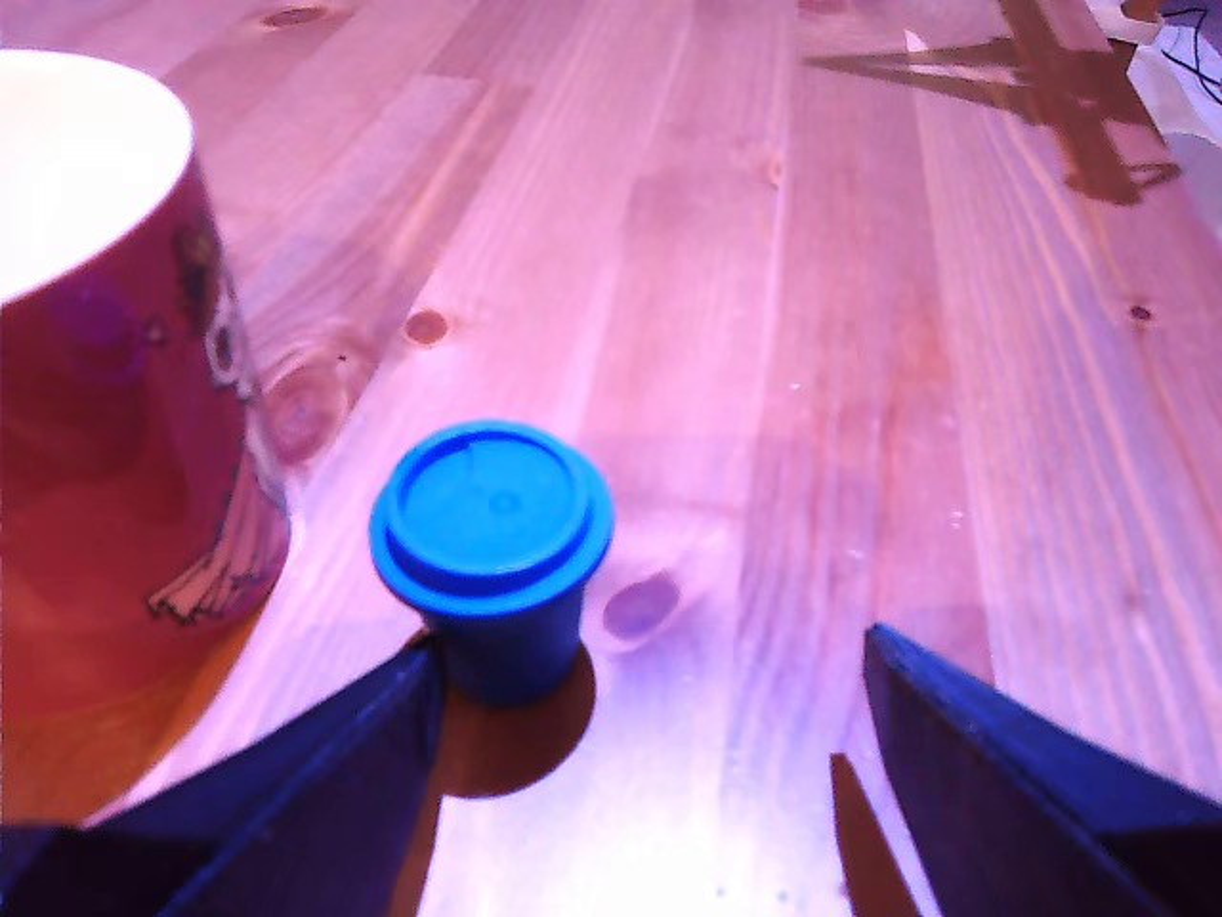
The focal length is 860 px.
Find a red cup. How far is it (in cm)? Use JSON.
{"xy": [142, 488], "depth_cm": 12.4}
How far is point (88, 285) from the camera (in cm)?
10.3
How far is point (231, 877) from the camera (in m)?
0.074
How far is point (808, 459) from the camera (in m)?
0.194
